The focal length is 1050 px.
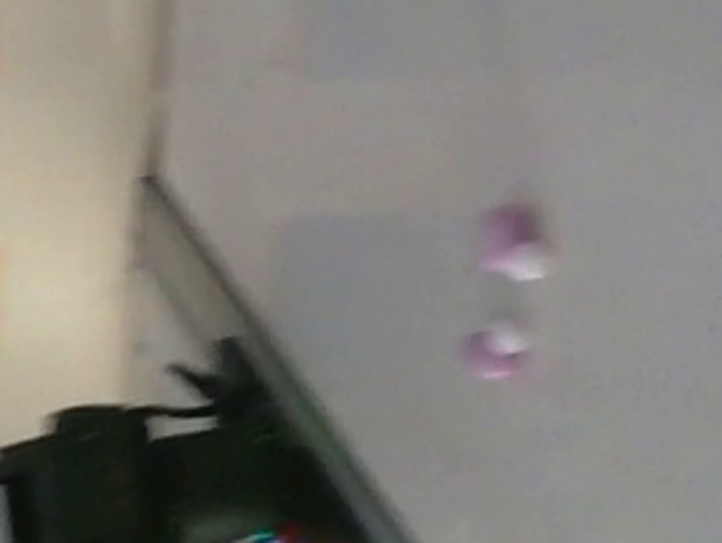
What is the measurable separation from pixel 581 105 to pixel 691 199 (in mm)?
52

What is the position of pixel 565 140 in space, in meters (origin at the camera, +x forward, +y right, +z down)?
(0.338, 0.062, -0.041)

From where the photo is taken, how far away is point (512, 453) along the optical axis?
38.2 cm

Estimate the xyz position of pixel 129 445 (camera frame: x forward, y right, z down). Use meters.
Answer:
(0.503, -0.113, 0.085)

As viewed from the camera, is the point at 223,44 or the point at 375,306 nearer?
the point at 375,306

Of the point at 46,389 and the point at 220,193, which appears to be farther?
the point at 46,389

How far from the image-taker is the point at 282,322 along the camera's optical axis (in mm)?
569

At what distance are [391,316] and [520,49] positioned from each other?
0.139m

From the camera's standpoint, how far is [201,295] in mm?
677

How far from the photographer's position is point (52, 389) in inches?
33.90

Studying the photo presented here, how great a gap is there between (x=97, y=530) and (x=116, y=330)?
388 mm

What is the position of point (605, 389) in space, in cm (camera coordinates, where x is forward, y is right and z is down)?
(33.2, 7.3, 3.6)

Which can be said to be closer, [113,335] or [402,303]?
[402,303]

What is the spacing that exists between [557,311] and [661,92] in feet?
0.269

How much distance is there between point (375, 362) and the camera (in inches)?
18.57

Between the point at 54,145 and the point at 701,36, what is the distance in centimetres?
57.1

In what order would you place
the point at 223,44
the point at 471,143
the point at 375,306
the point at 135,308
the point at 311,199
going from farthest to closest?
the point at 135,308
the point at 223,44
the point at 311,199
the point at 375,306
the point at 471,143

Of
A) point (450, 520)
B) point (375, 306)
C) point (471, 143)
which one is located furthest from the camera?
point (375, 306)

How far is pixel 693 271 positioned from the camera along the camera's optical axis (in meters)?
0.296

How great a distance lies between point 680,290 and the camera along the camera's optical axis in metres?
0.301

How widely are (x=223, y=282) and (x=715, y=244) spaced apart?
402 mm

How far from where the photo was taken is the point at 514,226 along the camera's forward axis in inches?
14.03

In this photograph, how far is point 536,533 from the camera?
373 mm
